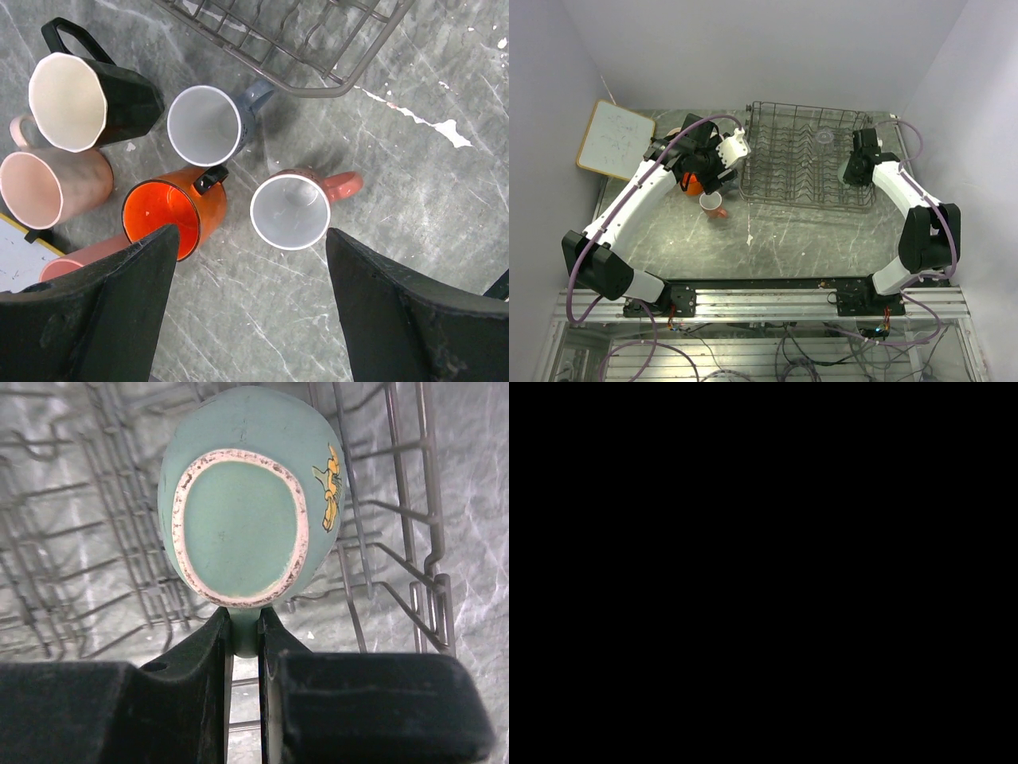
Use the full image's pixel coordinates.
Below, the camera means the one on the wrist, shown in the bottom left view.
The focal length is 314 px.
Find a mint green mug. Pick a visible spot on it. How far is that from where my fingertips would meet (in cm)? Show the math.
Where the fingertips would meet: at (254, 606), depth ≈ 14.9 cm
Mint green mug: at (246, 493), depth ≈ 9.2 cm
Forward = object depth − fingertip depth = 9.2 − 14.9 = -5.7 cm
Right of the fingertips ≈ -0.1 cm
Down from the fingertips ≈ -3.9 cm
Distance = √(forward² + right² + down²) = √((-5.7)² + (-0.1)² + (-3.9)²) = 6.9 cm
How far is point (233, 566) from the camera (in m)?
0.10
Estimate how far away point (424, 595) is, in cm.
23.1
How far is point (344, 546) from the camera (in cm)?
22.5
